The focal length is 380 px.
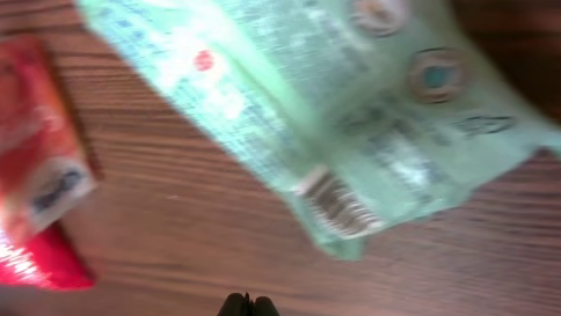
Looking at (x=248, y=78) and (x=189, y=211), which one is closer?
(x=248, y=78)

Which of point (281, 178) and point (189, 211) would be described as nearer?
point (281, 178)

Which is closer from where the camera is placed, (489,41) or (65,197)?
(489,41)

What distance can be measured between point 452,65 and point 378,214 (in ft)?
0.15

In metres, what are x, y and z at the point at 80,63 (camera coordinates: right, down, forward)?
(-0.080, -0.038, 0.147)

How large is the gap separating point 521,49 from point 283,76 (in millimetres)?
57

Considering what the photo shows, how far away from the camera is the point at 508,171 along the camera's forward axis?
0.367ft

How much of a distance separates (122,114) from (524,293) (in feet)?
0.54

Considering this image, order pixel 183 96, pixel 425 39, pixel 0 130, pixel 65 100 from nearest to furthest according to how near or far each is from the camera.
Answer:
pixel 425 39, pixel 183 96, pixel 0 130, pixel 65 100

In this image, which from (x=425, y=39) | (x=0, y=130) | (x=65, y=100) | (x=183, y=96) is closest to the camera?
(x=425, y=39)

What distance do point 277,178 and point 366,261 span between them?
6.1 centimetres

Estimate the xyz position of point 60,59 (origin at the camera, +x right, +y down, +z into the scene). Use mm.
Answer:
(-90, -41, 150)

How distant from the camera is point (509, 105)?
0.08 meters

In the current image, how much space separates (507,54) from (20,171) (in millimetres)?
168

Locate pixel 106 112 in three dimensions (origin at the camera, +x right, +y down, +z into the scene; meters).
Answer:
(-0.075, -0.019, 0.157)

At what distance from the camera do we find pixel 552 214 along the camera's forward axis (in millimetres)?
114

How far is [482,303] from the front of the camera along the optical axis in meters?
0.14

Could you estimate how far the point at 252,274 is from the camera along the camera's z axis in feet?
0.59

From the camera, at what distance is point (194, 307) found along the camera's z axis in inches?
8.49

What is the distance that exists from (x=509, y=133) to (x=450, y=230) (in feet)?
0.17

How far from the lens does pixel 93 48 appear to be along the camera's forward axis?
14.1 centimetres

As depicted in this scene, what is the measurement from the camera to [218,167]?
15.0 cm

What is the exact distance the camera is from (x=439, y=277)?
0.14 meters
